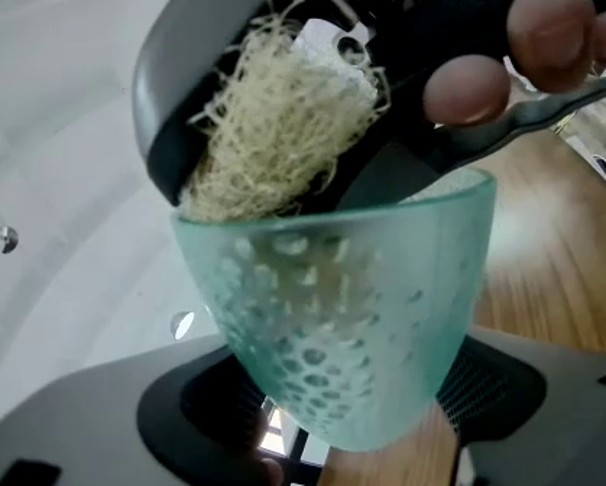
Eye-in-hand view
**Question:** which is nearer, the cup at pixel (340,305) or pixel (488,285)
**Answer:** The cup at pixel (340,305) sits closer.

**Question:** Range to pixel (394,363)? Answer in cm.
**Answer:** That's 4 centimeters.

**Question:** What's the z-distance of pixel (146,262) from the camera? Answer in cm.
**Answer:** Close to 342 centimeters.

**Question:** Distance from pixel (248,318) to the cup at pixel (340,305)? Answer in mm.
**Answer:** Around 22 millimeters.

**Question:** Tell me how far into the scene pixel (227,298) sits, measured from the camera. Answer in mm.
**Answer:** Approximately 48 millimeters.

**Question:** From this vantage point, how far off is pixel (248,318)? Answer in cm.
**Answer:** About 5 centimeters from the camera.

